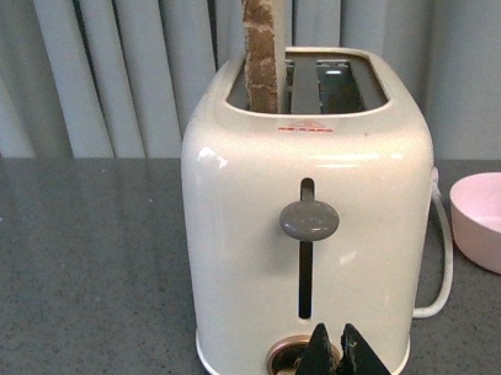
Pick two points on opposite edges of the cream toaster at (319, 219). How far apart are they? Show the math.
True size ≈ 12.1 cm
Edge pixels: (186, 227), (428, 214)
Size in pixels = √((428 - 186)² + (227 - 214)²) = 242 px
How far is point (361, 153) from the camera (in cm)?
21.8
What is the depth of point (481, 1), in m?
0.507
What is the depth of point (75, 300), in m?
0.380
